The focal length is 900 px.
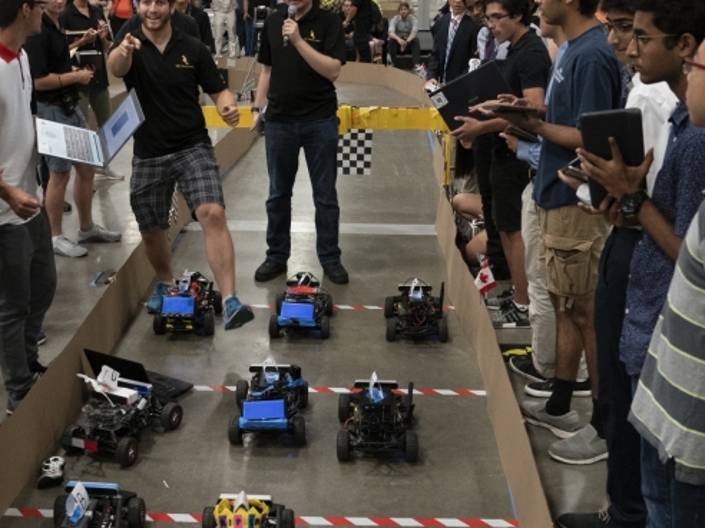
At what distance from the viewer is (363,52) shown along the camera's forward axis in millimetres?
14314

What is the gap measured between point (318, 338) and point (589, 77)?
2169mm

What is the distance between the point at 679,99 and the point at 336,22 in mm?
3093

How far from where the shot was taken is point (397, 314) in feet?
16.1

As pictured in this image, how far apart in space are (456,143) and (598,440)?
109 inches

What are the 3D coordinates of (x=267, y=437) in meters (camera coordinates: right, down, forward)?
(-0.38, 0.76, 3.93)

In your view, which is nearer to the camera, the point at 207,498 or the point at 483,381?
the point at 207,498

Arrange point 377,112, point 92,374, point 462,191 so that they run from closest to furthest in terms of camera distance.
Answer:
point 92,374 < point 462,191 < point 377,112

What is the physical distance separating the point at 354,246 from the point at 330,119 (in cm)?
120

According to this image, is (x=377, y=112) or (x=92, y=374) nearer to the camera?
(x=92, y=374)

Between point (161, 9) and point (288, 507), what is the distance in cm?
267

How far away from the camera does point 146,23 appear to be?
183 inches

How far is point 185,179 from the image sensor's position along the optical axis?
479 centimetres

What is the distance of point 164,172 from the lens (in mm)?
4779

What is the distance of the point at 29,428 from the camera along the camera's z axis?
139 inches

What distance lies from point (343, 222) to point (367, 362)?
95.9 inches

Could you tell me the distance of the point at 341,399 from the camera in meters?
3.91

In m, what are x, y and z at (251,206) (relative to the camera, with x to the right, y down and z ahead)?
(-0.84, -0.47, 7.36)

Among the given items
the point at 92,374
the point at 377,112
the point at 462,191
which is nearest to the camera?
the point at 92,374

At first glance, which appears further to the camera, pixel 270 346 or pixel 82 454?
pixel 270 346

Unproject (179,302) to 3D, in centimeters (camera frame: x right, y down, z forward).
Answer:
(-93, 21, 476)

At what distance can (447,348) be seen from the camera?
15.9 feet

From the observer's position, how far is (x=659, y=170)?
2452mm
